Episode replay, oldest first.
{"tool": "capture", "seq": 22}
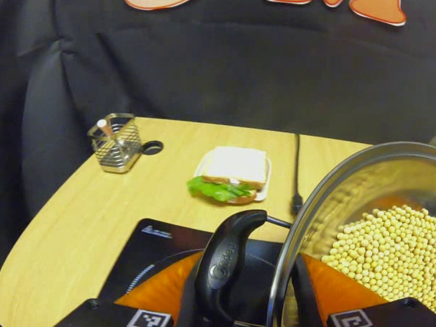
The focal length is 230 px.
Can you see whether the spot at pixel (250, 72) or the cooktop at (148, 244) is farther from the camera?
The spot at pixel (250, 72)
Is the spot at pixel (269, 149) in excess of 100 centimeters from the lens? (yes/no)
No
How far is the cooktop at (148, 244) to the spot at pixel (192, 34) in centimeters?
54.2 centimeters
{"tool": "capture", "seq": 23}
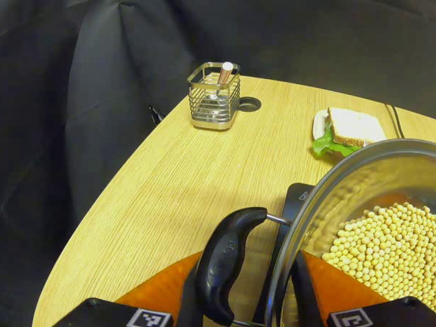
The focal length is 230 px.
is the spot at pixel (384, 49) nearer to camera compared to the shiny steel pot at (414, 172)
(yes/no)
No
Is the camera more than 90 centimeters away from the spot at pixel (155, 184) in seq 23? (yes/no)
No
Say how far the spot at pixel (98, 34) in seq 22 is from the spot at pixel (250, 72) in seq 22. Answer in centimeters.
51.7 centimeters
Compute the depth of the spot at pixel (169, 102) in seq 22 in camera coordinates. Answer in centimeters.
67.0 centimeters
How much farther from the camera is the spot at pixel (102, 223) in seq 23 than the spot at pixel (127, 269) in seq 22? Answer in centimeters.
4.9 centimeters
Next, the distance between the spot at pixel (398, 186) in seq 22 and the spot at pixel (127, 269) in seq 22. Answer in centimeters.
32.9 centimeters
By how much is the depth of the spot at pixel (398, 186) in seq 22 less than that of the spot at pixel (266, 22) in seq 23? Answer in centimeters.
21.9 centimeters
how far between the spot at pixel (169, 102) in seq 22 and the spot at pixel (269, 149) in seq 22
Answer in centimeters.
35.5 centimeters
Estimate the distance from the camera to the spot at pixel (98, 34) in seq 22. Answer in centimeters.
55.3 centimeters
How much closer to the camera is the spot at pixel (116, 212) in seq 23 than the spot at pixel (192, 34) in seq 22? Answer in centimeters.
19.2 centimeters
